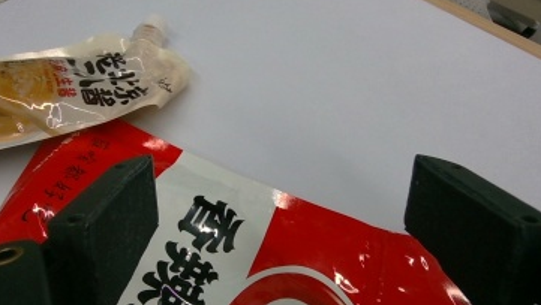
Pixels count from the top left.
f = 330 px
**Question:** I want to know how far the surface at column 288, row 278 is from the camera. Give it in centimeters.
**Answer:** 14.3 centimetres

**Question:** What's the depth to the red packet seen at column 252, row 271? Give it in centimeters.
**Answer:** 14.2 centimetres

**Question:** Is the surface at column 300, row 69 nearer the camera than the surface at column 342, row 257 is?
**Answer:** no

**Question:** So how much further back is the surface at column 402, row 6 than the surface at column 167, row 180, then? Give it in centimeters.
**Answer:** 18.8 centimetres

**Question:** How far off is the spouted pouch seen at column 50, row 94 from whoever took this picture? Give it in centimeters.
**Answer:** 15.7 centimetres

